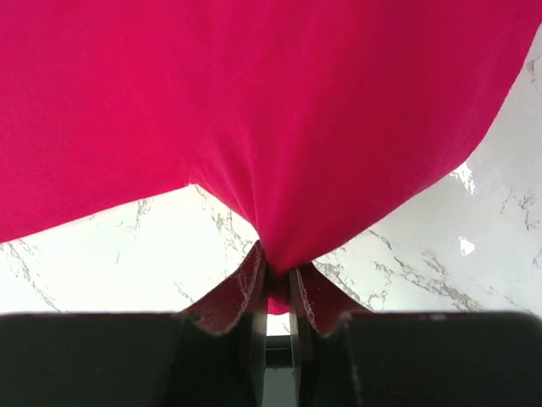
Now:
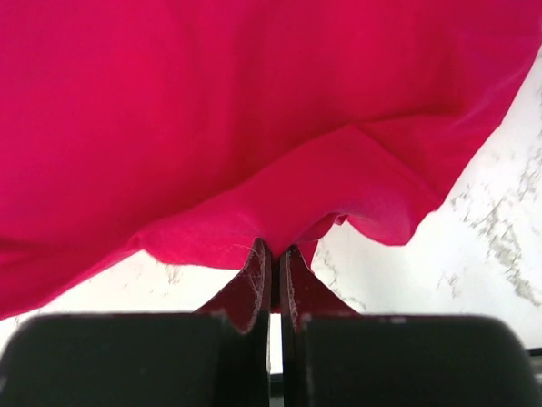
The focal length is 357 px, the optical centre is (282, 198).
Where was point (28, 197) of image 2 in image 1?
out of view
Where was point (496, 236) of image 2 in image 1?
out of view
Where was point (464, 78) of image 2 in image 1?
out of view
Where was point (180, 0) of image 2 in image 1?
out of view
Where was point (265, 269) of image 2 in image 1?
on the gripper
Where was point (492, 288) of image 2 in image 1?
out of view
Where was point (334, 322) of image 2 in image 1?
on the gripper
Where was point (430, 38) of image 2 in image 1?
out of view
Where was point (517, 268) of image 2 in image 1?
out of view
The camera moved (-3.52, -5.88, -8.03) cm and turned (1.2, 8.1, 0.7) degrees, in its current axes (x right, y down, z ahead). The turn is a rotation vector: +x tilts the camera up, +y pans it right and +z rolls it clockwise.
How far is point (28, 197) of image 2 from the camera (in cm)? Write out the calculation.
Same point in image 1: out of view, so can't triangulate
Depth ≈ 29.5 cm
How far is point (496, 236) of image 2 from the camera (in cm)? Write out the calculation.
Same point in image 1: out of view, so can't triangulate
Depth ≈ 25.4 cm
